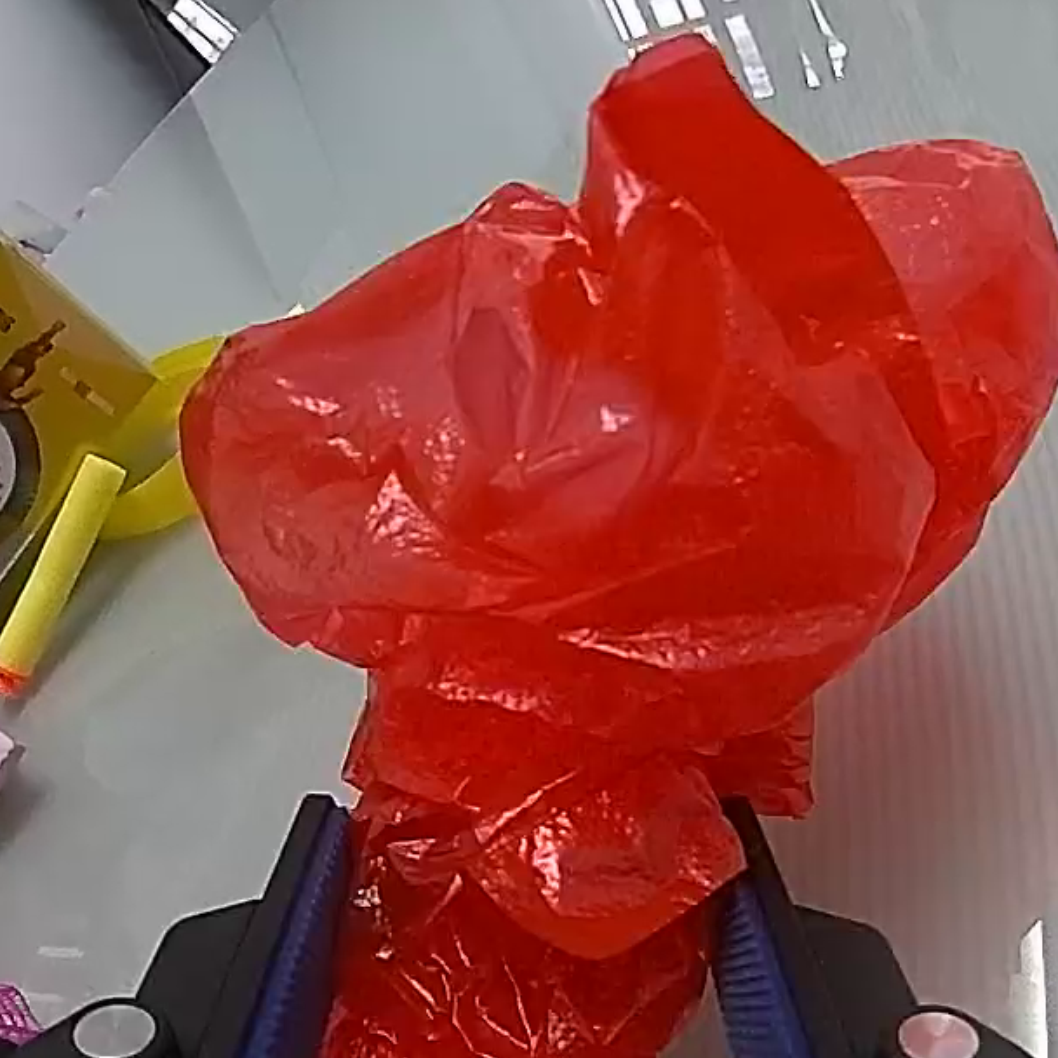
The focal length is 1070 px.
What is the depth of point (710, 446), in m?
0.088
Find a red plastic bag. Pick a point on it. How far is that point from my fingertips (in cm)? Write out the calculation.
Where the fingertips would meet: pixel (534, 882), depth ≈ 12.9 cm
Red plastic bag: pixel (608, 474), depth ≈ 9.0 cm
Ahead = object depth − fingertip depth = 9.0 − 12.9 = -3.9 cm
Right of the fingertips ≈ 0.6 cm
Down from the fingertips ≈ -4.6 cm
Total distance = √(ahead² + right² + down²) = √((-3.9)² + 0.6² + (-4.6)²) = 6.1 cm
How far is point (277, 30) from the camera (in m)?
0.761
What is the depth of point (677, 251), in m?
0.089
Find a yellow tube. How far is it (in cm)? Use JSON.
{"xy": [28, 630], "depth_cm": 26.4}
